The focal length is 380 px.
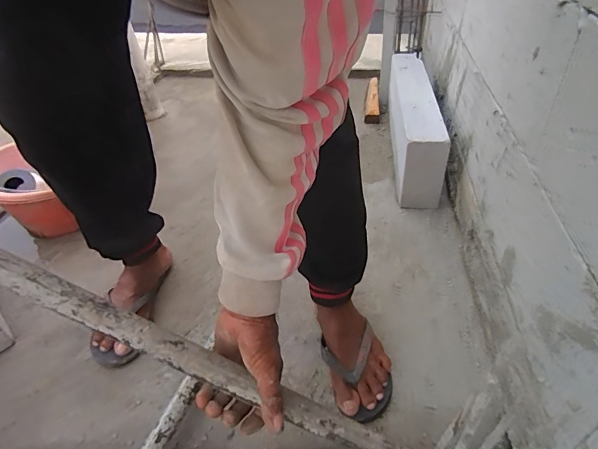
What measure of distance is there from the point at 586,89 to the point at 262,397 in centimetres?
46.7

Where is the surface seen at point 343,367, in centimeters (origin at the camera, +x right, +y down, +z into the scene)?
(7.6, 22.6, 63.3)

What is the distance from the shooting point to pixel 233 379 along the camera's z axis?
0.439 meters

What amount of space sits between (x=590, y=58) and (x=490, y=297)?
1.380 ft

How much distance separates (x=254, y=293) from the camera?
0.437m

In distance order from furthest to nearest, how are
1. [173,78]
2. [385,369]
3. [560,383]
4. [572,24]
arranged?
1. [173,78]
2. [385,369]
3. [560,383]
4. [572,24]

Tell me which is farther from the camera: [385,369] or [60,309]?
[385,369]

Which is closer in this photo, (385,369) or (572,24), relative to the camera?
(572,24)

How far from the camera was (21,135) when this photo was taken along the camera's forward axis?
52.9cm

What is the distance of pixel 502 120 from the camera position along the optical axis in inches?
23.70

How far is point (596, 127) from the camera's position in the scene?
345mm

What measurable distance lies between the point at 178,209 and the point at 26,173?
345 mm

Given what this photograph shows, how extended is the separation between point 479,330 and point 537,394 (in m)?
0.202

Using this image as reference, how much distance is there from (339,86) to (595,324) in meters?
0.338

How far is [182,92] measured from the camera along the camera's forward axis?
1.690 metres

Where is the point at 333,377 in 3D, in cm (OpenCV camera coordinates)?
(6.1, 24.0, 63.5)

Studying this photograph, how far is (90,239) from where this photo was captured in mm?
728

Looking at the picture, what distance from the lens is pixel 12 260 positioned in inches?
16.61

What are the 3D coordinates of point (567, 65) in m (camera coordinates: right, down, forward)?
(0.313, -0.184, 0.396)

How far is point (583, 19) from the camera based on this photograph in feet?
1.185

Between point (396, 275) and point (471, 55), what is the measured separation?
0.524m

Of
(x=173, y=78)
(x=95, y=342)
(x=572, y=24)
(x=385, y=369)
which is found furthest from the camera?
(x=173, y=78)

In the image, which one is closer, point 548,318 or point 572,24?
point 572,24
